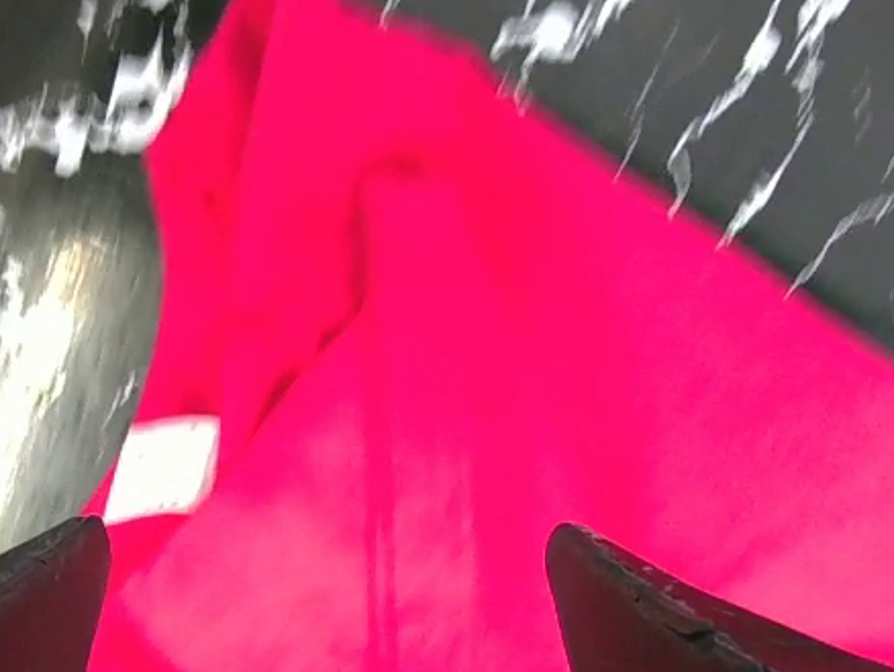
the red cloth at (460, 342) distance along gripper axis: 0.082 meters.
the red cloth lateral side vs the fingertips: Right.
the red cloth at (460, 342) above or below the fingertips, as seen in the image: Above.
